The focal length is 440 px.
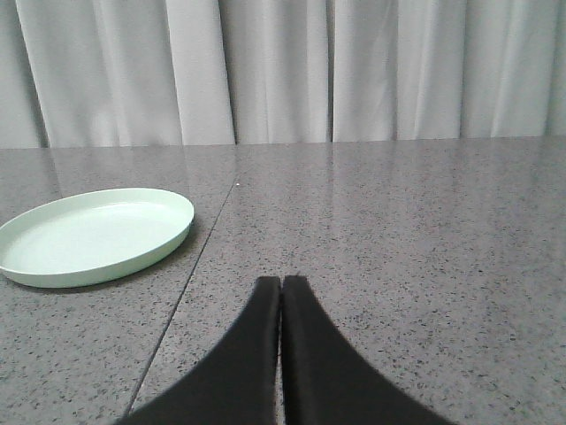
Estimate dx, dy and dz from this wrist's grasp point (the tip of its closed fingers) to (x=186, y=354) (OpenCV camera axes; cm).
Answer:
(-5.9, 6.7, 15.1)

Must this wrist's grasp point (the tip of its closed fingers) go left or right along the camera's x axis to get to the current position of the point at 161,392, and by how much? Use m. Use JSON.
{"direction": "left", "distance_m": 0.069}

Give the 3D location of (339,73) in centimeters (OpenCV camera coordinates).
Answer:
(9.9, -21.3, 74.8)

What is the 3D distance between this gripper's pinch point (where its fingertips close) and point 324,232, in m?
0.313

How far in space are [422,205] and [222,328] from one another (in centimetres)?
28.1

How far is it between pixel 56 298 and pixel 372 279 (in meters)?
0.246

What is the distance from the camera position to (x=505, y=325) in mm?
295

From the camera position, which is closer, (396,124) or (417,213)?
(417,213)

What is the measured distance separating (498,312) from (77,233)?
1.263 feet

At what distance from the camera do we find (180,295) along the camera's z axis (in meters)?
0.336

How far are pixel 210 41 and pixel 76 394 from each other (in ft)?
1.985

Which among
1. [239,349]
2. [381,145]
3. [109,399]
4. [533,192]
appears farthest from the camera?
[381,145]

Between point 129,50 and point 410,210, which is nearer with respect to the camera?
point 410,210

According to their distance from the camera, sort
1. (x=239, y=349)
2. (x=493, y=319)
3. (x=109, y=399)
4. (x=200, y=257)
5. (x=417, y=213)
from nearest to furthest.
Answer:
(x=239, y=349)
(x=109, y=399)
(x=493, y=319)
(x=200, y=257)
(x=417, y=213)

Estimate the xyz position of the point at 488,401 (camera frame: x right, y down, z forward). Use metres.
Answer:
(0.112, 0.110, 0.237)

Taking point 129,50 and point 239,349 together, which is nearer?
point 239,349

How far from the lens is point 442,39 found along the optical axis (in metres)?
0.730

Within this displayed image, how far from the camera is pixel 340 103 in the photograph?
2.506ft

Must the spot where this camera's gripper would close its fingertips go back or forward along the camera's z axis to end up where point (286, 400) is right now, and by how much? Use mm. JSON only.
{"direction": "back", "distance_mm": 36}

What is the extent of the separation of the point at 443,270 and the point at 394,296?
6.0 centimetres

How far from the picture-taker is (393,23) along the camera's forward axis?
2.364 ft

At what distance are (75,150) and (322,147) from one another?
1.407 ft

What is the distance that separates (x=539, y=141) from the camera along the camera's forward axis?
723mm

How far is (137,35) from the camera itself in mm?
730

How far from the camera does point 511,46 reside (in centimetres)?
70.5

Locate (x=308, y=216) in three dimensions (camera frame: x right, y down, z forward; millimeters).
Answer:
(29, 20, 468)

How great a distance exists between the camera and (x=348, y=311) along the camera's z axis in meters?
0.310
